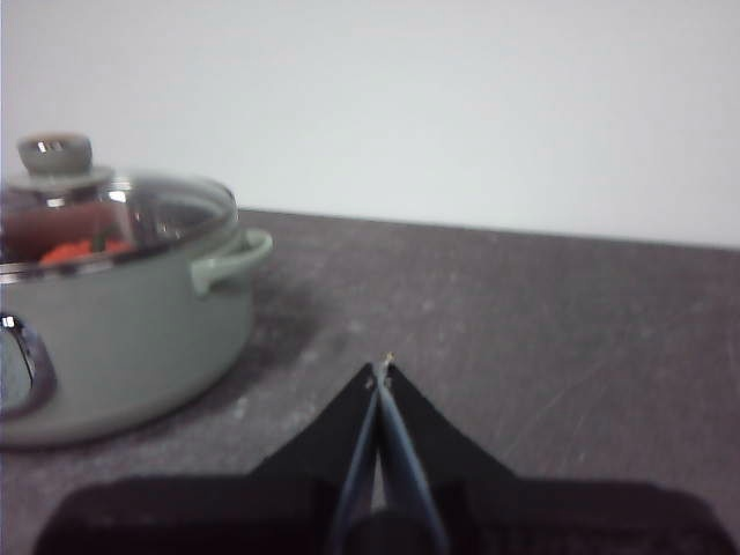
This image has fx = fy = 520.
> What's the camera's distance to pixel (445,226) (centimeters)? Roughly is fine. Say it as you would aloud.
seventy-nine centimetres
> Estimate the camera's range to pixel (426,56). Report lengths in centimeters. Roughly is fine. Say it as you would aloud.
seventy-one centimetres
> Between pixel (583,423) and pixel (445,478), which is nearer the lens?
pixel (445,478)
